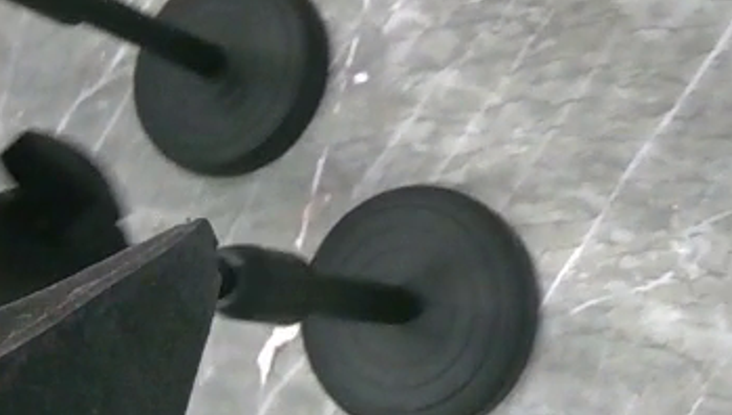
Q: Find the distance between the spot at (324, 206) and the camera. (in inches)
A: About 17.7 in.
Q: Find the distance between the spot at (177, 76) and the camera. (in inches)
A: About 18.9 in.
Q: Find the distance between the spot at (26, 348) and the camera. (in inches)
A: About 4.0 in.
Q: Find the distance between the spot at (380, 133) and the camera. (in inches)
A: About 17.4 in.
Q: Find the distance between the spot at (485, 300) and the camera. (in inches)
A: About 15.2 in.
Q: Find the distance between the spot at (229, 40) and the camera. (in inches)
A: About 18.5 in.
